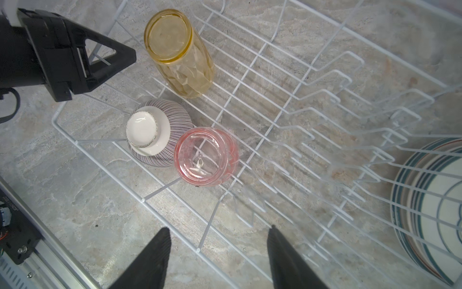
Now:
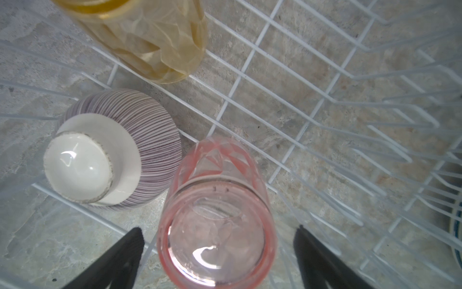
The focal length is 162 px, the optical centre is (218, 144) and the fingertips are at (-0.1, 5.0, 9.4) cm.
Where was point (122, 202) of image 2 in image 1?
[156, 155]
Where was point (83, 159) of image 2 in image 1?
[144, 124]
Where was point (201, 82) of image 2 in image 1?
[210, 100]
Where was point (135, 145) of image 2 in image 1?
[168, 123]
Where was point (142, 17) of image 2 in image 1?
[182, 64]
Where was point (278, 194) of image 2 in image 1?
[257, 177]
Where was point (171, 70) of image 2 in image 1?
[192, 90]
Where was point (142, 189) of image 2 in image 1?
[168, 149]
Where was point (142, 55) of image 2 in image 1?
[179, 80]
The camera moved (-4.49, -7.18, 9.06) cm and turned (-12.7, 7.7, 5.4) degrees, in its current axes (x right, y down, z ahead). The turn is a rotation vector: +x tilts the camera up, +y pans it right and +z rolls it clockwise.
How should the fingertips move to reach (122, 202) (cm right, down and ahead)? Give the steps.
Match in image 1: (156, 155)
Lens distortion: small
Without the rotation = (156, 155) rotated by (12.7, -7.7, -5.4) degrees = (129, 126)
Disparity in y = 126 - 202 = -76 px
Pixels from centre = 126 - 144 = -18 px
Depth = (focal length * move down - pixels from centre * move ahead) / disparity = (162 * (-7.18) - (-18) * 9.06) / (-76) = (-1163.16 - (-163.08)) / (-76) = -1000.08 / (-76) = 13.2 cm
Right of the camera: about -7.8 cm
Down from the camera: about 4.4 cm
Offset = (right, down, depth) - fingertips = (-7.8, 4.4, 13.2) - (-0.1, 5.0, 9.4) = (-7.7, -0.6, 3.8) cm
If I closed now, would that point be between the fingertips? no
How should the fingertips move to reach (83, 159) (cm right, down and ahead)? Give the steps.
Match in image 1: (144, 124)
Lens distortion: small
Without the rotation = (144, 124) rotated by (12.7, -7.7, -5.4) degrees = (107, 92)
Disparity in y = 92 - 159 = -67 px
Pixels from centre = 92 - 144 = -52 px
Depth = (focal length * move down - pixels from centre * move ahead) / disparity = (162 * (-7.18) - (-52) * 9.06) / (-67) = (-1163.16 - (-471.12)) / (-67) = -692.04 / (-67) = 10.3 cm
Right of the camera: about -8.6 cm
Down from the camera: about 0.8 cm
Offset = (right, down, depth) - fingertips = (-8.6, 0.8, 10.3) - (-0.1, 5.0, 9.4) = (-8.5, -4.2, 0.9) cm
If I closed now, would that point be between the fingertips? no
